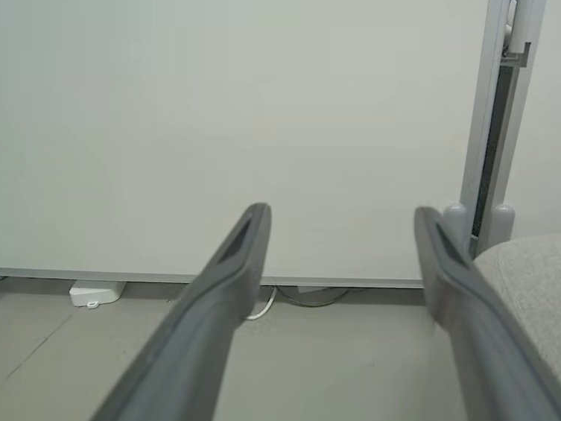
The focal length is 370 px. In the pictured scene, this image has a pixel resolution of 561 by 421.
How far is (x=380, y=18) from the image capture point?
487 millimetres

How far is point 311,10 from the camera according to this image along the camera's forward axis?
19.78 inches

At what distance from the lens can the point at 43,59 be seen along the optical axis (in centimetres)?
61.5

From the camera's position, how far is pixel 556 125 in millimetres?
497

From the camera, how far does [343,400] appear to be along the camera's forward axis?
1.867ft

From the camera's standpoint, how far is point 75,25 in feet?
1.905

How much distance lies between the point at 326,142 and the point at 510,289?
1.241ft

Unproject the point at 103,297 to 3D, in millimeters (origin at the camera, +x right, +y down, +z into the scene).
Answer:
(-364, 181, 837)

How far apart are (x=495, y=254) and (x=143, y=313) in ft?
2.274

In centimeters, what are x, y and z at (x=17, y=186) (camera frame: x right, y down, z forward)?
(-47.4, -4.5, 74.1)

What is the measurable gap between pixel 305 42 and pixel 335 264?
1.290 feet

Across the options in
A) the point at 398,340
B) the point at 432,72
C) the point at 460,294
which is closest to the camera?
the point at 460,294

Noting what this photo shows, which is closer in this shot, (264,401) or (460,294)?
(460,294)

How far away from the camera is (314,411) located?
0.559 meters

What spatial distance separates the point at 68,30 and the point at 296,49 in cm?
34.2

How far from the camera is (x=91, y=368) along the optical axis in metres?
0.685

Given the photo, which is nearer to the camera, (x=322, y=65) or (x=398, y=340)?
(x=322, y=65)

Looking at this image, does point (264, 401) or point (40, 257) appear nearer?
point (264, 401)

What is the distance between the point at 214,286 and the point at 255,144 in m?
0.547

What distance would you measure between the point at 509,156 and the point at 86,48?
679 millimetres

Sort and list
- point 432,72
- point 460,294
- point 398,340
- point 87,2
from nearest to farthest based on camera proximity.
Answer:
point 460,294 → point 432,72 → point 87,2 → point 398,340

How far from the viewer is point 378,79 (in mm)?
525

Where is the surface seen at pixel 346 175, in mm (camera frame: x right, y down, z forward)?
(110, -59, 605)
